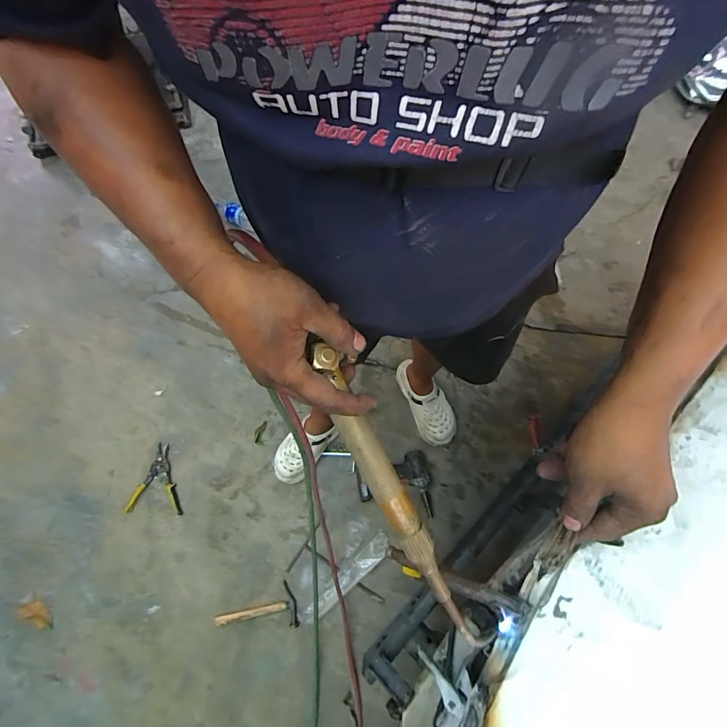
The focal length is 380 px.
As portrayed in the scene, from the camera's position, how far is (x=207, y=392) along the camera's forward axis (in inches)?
52.54

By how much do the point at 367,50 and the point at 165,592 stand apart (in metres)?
1.39

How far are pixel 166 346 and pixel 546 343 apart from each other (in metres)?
1.36

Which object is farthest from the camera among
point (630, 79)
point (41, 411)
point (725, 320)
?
point (41, 411)

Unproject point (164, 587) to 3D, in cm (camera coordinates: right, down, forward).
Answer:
(-59.2, 66.4, 114.3)

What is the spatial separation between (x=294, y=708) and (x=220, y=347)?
1143mm

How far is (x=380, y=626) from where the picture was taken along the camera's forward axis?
1.09 metres

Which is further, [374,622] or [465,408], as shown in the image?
[465,408]

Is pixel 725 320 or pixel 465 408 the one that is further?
pixel 465 408

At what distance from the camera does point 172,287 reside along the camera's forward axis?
1477 mm

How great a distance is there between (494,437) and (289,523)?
71.8 cm

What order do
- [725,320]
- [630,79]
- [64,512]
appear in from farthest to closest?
[64,512] > [725,320] > [630,79]

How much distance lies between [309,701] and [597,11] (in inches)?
57.04

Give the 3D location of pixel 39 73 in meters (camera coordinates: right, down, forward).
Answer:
(-0.231, -0.206, 0.274)

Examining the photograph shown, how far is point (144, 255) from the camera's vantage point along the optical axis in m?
1.56

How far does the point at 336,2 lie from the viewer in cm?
16.9

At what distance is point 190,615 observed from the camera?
3.684 ft

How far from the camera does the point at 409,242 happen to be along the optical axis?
0.914 feet

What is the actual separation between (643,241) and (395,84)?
5.549ft

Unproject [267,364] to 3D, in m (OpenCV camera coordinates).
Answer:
(-0.074, 0.001, 0.295)

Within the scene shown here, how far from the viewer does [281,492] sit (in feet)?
4.04

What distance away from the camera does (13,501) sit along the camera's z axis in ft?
3.83
